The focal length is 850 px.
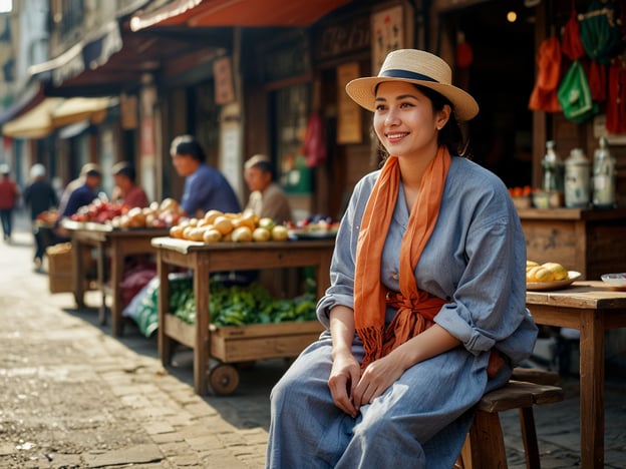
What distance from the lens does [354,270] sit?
10.6ft

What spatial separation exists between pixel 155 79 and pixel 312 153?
6013 millimetres

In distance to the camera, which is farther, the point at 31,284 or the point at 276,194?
the point at 31,284

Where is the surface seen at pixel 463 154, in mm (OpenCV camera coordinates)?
(575, -304, 3236)

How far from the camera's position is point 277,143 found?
1142cm

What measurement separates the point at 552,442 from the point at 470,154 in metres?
1.91

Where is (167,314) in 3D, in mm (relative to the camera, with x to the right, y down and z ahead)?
(-1127, 616, 6566)

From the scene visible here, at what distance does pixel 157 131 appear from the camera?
15.0 meters

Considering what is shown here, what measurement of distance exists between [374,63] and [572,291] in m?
5.10

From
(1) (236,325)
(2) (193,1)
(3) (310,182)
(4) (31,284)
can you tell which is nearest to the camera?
(1) (236,325)

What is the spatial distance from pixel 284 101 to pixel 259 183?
3.43 meters

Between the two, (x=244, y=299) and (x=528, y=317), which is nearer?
(x=528, y=317)

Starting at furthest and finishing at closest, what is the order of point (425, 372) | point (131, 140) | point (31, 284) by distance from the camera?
point (131, 140) > point (31, 284) > point (425, 372)

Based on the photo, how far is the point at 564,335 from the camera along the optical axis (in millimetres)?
6090

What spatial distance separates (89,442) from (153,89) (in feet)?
36.2

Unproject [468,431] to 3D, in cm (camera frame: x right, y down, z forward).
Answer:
(53, 67, 290)

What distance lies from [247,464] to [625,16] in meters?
4.09

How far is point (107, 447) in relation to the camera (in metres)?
4.48

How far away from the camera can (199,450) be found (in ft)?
14.5

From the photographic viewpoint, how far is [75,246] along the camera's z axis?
9.61m

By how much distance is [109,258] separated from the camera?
32.7ft

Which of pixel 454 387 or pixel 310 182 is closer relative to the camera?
pixel 454 387

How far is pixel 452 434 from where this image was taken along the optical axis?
279 cm
